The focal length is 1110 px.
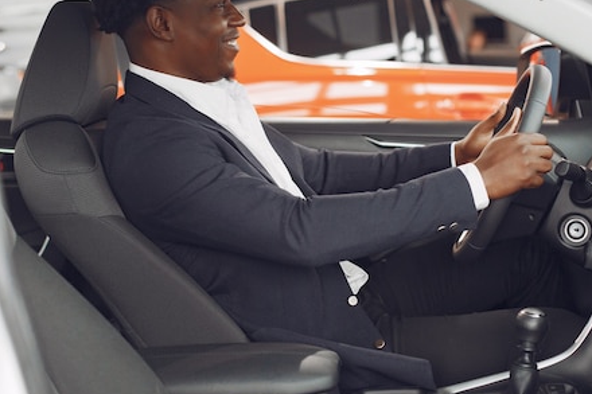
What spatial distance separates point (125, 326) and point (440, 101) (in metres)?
3.51

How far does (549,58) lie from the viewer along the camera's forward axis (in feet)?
8.95

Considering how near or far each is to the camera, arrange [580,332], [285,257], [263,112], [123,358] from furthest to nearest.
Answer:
1. [263,112]
2. [580,332]
3. [285,257]
4. [123,358]

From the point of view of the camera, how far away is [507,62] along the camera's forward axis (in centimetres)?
581

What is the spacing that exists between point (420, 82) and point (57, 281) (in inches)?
163

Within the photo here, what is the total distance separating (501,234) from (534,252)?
0.31 feet

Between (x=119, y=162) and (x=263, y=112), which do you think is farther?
(x=263, y=112)

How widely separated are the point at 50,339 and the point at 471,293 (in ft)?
4.54

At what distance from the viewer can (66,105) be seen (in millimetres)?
1922

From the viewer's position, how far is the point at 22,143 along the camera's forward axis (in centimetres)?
183

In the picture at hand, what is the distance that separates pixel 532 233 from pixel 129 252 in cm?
92

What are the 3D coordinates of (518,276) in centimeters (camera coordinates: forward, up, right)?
(237, -17, 48)

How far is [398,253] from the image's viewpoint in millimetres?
2491

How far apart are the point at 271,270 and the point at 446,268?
641mm

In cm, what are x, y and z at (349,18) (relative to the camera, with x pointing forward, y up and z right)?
(534, 87, 26)

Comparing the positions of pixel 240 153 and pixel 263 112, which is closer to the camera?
pixel 240 153

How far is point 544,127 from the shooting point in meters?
2.78

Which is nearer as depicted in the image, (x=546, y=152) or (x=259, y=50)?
(x=546, y=152)

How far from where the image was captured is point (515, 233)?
7.61 feet

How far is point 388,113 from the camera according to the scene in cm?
508

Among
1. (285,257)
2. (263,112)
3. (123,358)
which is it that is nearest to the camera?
(123,358)

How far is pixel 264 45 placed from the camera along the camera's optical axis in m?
5.25

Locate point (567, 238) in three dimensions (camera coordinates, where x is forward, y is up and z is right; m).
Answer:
(2.23, -0.08, 0.55)
